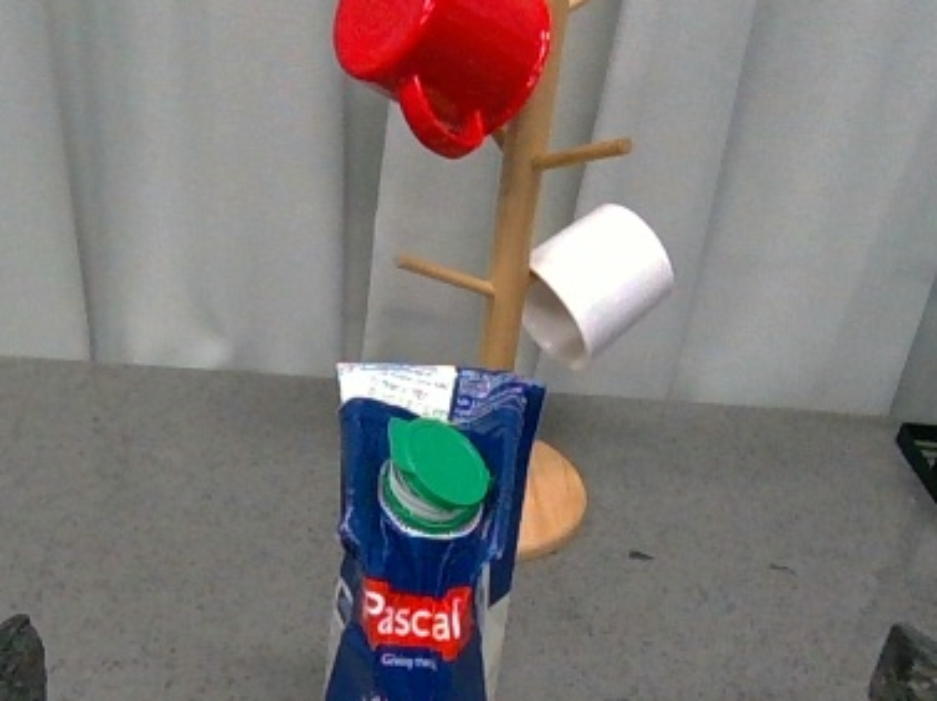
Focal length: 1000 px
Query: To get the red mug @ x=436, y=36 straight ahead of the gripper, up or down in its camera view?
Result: up
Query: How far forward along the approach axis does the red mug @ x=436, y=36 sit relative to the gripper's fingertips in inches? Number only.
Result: 13.9
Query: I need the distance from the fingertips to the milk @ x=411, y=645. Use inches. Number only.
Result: 7.1
